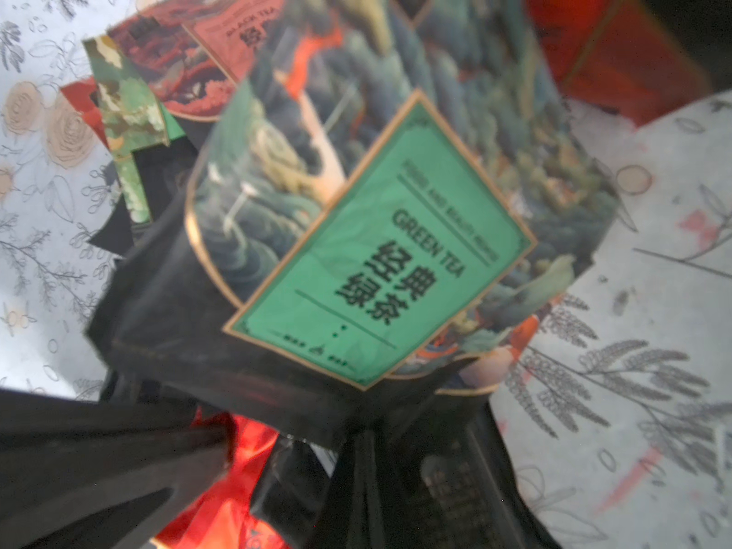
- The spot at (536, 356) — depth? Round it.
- 9 cm
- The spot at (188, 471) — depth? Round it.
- 9 cm
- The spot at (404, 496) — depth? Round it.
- 6 cm
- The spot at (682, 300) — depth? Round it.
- 8 cm
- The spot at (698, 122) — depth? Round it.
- 9 cm
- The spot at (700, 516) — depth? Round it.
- 8 cm
